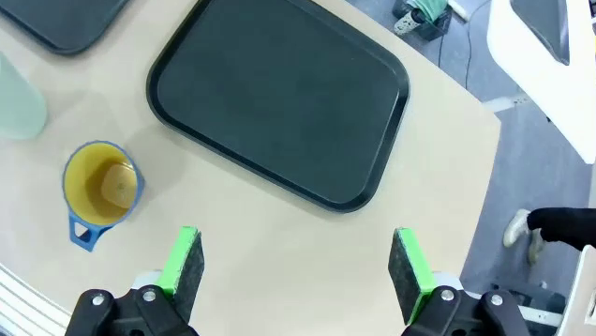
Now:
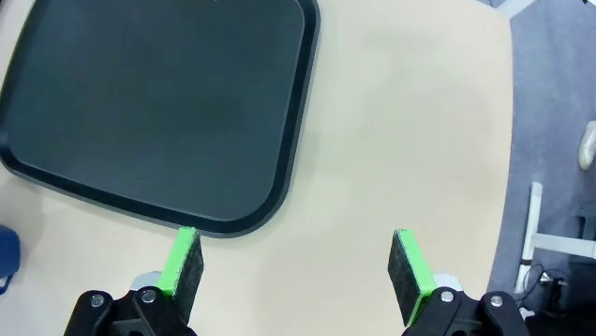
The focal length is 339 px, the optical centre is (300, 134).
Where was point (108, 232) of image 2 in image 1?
[245, 192]
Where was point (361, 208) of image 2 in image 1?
[404, 213]
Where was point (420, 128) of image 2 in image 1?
[442, 175]
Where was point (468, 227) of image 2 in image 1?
[453, 241]
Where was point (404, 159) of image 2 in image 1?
[430, 190]
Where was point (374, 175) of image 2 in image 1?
[414, 196]
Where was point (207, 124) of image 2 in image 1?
[335, 137]
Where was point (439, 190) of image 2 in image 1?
[444, 214]
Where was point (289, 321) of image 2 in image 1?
[350, 277]
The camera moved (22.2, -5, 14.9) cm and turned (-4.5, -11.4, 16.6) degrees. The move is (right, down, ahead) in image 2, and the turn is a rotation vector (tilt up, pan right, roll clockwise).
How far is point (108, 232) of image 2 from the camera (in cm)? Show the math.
Match in image 1: (245, 192)
Lens distortion: too large to triangulate
Depth ~ 28.5 cm
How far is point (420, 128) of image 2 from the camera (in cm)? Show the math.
Match in image 1: (442, 175)
Lens distortion: too large to triangulate
Depth ~ 32.8 cm
